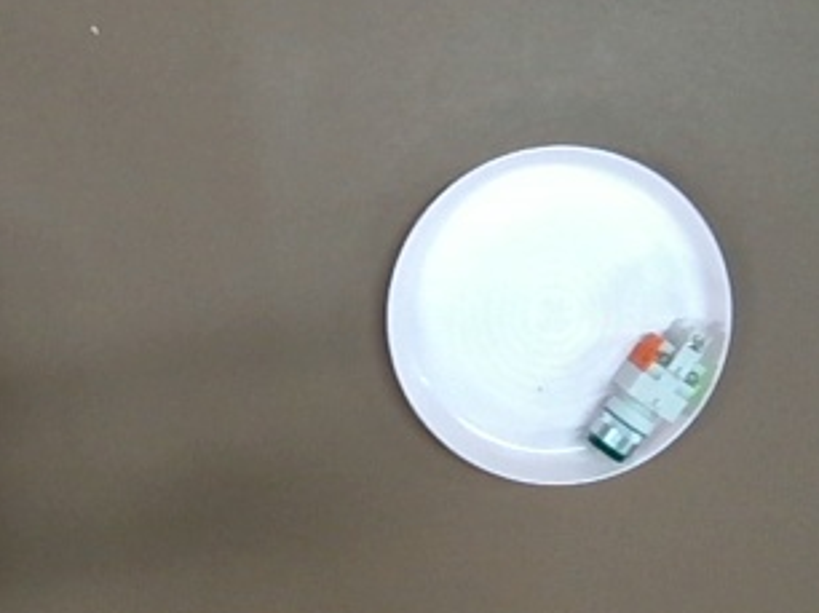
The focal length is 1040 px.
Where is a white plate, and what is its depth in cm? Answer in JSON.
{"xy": [558, 255], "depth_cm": 56.8}
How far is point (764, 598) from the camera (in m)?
0.59
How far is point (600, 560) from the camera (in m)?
0.59
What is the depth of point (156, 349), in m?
0.59
